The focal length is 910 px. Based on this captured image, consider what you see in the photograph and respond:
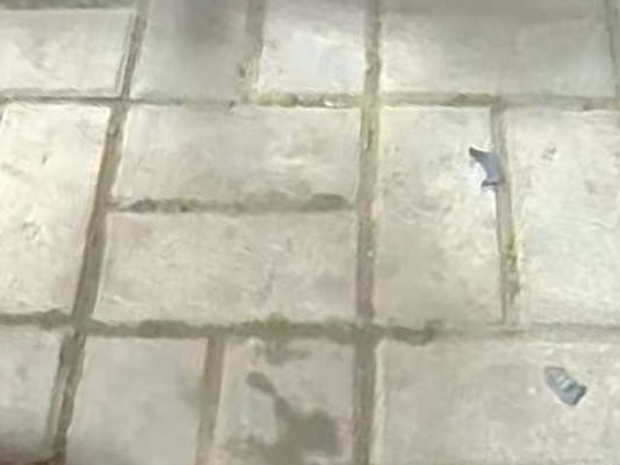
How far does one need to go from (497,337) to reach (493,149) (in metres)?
0.155

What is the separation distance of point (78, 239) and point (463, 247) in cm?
28.1

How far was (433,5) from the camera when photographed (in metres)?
0.768

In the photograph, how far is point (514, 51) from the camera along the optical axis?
741mm

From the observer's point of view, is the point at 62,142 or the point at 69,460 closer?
the point at 69,460

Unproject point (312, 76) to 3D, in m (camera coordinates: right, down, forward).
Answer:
(0.002, -0.125, 0.738)

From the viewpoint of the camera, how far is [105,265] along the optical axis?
659mm

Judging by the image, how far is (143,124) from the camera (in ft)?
2.367

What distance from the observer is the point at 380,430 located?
1.942ft

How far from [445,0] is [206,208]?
0.275 meters

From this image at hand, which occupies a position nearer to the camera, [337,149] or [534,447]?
[534,447]

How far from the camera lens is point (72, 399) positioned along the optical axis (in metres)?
0.611

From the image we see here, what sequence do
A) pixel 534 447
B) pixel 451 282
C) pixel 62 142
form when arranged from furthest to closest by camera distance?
1. pixel 62 142
2. pixel 451 282
3. pixel 534 447

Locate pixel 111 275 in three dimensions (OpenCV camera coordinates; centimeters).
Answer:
(-14.2, 3.1, 65.5)

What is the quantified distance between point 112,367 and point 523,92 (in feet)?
1.242

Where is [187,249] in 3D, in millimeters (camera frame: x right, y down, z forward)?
(-89, 13, 662)

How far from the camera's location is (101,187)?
696mm

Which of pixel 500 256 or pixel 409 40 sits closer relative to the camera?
pixel 500 256

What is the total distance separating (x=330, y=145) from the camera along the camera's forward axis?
2.307ft

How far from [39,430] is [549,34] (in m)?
0.498

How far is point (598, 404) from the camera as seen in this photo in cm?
59.1

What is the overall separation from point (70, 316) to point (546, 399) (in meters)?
0.331

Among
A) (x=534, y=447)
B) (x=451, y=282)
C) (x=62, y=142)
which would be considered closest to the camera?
(x=534, y=447)
